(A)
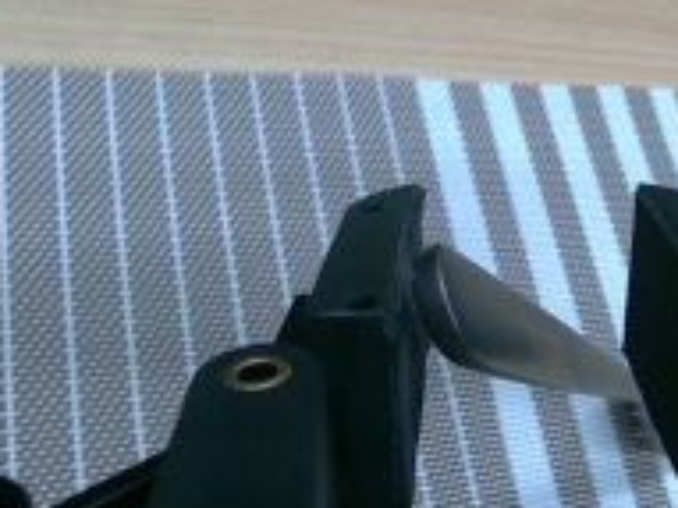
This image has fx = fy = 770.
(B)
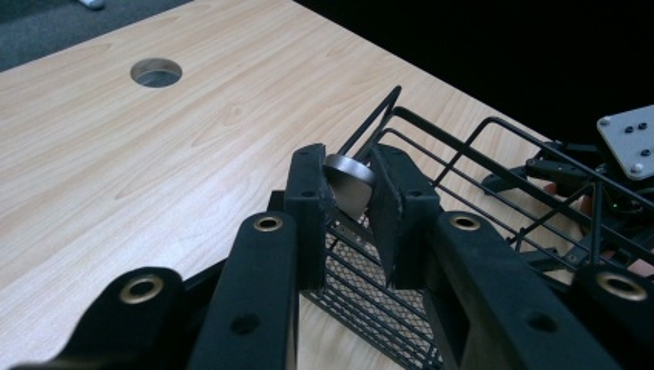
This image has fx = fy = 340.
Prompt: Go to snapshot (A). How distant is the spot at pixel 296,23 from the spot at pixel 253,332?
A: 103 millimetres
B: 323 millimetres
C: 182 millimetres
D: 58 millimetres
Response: A: 103 millimetres

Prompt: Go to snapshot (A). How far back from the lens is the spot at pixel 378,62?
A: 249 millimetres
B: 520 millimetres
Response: A: 249 millimetres

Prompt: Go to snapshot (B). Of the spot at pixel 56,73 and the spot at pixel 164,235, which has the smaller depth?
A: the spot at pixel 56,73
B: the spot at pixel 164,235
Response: B: the spot at pixel 164,235

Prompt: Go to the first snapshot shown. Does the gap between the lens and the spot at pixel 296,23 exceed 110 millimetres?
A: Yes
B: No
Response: A: Yes

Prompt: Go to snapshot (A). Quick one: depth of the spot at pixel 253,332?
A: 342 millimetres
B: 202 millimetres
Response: B: 202 millimetres

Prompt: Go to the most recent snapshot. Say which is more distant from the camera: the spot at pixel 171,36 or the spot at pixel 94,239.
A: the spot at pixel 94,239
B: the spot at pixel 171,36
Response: B: the spot at pixel 171,36

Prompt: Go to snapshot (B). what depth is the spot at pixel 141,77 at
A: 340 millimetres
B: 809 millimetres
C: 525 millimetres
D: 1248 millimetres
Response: A: 340 millimetres

